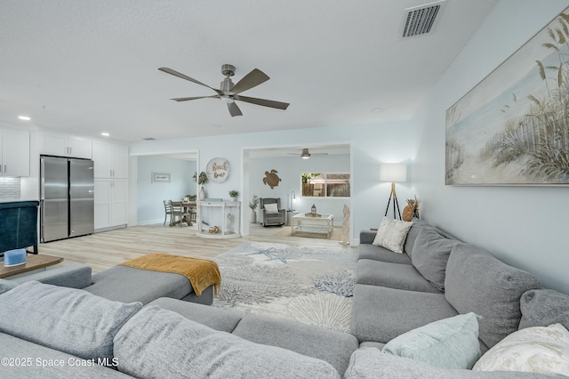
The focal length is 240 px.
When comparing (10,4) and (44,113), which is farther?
(44,113)

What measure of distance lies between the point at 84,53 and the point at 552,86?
3.55m

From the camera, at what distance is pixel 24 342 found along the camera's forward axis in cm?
73

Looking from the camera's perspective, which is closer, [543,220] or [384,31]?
[543,220]

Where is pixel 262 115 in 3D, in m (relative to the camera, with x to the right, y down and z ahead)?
(-0.39, -1.34, 4.28)

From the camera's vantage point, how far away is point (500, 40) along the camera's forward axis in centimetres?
163

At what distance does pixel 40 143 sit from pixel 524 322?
7507 millimetres

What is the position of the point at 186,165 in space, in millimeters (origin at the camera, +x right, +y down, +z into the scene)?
(-3971, -988, 9562)

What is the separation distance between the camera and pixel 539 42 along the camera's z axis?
1249 millimetres

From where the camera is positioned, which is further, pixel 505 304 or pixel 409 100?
pixel 409 100

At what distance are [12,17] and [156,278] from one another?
2288 millimetres

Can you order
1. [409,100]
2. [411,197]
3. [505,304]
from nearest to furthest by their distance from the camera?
[505,304], [409,100], [411,197]

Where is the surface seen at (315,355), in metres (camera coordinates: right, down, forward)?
(0.13, 0.73, 1.04)

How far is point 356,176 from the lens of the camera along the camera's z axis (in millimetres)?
4898

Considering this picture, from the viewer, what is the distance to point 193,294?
214 centimetres

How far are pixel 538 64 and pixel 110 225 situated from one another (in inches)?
318

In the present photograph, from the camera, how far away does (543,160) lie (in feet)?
3.97

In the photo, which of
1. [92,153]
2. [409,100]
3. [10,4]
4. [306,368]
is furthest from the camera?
[92,153]

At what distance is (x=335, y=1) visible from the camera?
166cm

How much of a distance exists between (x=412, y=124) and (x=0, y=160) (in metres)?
7.81

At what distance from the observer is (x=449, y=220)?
8.31 ft

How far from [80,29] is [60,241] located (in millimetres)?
5121

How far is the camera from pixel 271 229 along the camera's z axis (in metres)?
6.97
